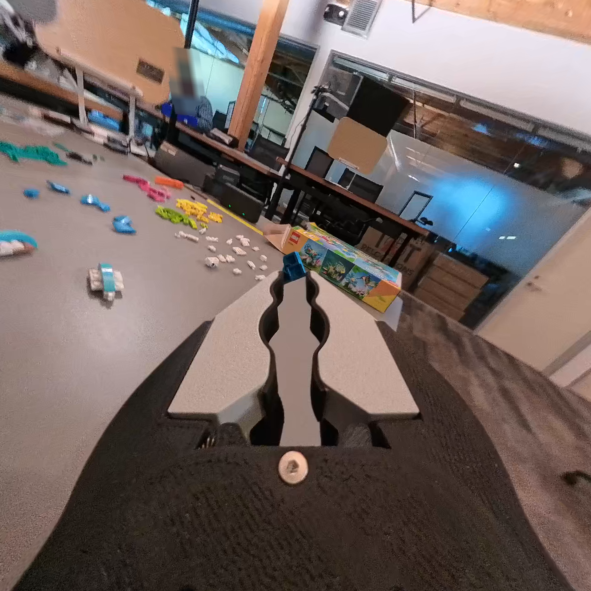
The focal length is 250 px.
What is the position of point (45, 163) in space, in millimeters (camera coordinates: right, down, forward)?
(-422, -223, 419)

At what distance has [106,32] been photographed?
0.676m

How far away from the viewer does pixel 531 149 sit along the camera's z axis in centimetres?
290.1

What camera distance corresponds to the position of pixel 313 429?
0.201m

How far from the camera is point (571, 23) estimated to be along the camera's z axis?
244.1cm

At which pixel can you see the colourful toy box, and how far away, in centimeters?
(348, 267), 51.2 centimeters

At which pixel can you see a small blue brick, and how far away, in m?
(294, 267), 0.147 m

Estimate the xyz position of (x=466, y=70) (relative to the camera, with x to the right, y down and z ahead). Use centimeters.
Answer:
(199.9, -263.4, 290.4)

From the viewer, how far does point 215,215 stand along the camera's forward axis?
0.568 m

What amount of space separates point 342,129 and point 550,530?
7.613ft

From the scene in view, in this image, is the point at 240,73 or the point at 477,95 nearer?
the point at 477,95

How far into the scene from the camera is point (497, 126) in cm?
299.0

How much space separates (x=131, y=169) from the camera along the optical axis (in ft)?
1.998

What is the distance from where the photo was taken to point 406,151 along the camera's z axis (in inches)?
134.77

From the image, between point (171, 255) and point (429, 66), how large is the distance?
4.254 m

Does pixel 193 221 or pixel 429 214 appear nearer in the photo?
pixel 193 221

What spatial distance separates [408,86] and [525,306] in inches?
128.40

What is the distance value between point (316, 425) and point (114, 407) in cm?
14.5

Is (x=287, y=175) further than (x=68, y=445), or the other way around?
(x=287, y=175)
